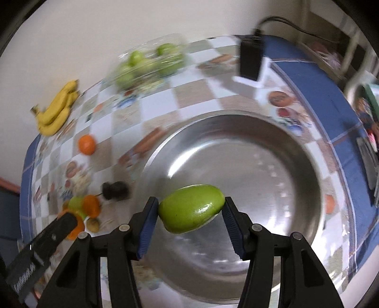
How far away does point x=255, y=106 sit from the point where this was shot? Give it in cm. 20.9
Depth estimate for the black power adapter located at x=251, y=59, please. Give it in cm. 15.4
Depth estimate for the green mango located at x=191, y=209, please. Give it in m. 0.101
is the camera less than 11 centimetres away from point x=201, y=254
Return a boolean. false
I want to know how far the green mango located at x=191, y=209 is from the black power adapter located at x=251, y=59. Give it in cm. 20.6
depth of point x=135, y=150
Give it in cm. 22.3
